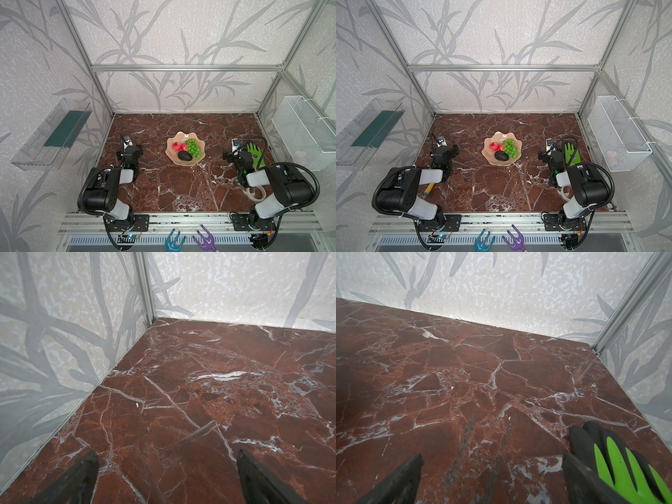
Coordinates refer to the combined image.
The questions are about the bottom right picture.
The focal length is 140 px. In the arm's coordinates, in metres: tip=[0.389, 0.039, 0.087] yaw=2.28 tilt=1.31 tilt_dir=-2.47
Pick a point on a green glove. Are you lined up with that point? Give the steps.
Green glove: at (617, 460)
Going straight down, the gripper lands at: (478, 491)
Offset right in the image ~ 0.156 m
Offset up in the image ~ 0.023 m
Image right, in the arm's axes = (cos(yaw), sin(yaw)) = (cos(2.28), sin(2.28)) = (-0.651, 0.759)
Image up, in the arm's axes = (-sin(yaw), cos(yaw)) = (-0.759, -0.651)
Move = offset right * image right + offset up * image up = 0.156 * (-0.651, 0.759) + 0.023 * (-0.759, -0.651) = (-0.119, 0.103) m
New position = tip + move = (0.389, 0.039) + (-0.119, 0.103) = (0.270, 0.142) m
Distance to move = sqrt((-0.119)**2 + 0.103**2) = 0.157 m
Lined up (within 0.02 m)? 0.157 >= 0.02, so no
